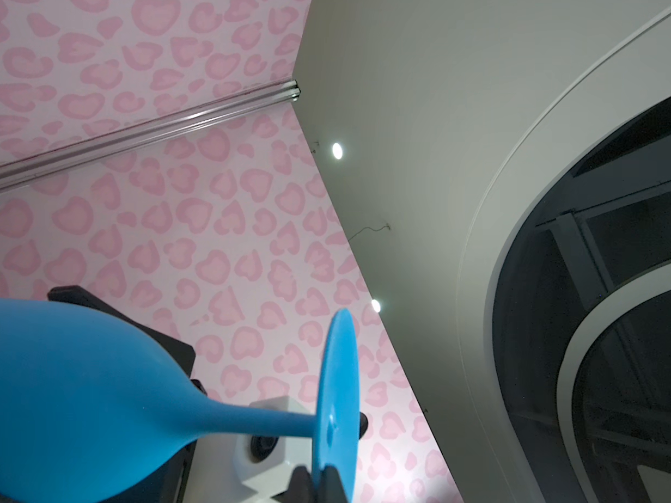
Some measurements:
<question>Identify whichever of pixel (141,170) and the bowl at (18,397) lies farther from the camera.</question>
<answer>pixel (141,170)</answer>
<question>Is the separation between pixel (286,265) and the camera under 120 centimetres?</question>
<answer>yes</answer>
<question>What's the camera's distance to pixel (60,274)?</question>
<answer>approx. 67.5 centimetres</answer>
<question>Looking at this photo, what's the depth of pixel (29,105)?</question>
<answer>approx. 56.8 centimetres</answer>
<question>What's the range from the camera to pixel (234,372)?</question>
<answer>approx. 74.5 centimetres</answer>
<question>120 centimetres: is pixel (154,61) farther than that from the camera?</question>
<answer>no</answer>
<question>How far away does pixel (268,62) sit from the point where this was shot?</question>
<answer>approx. 77.0 centimetres</answer>
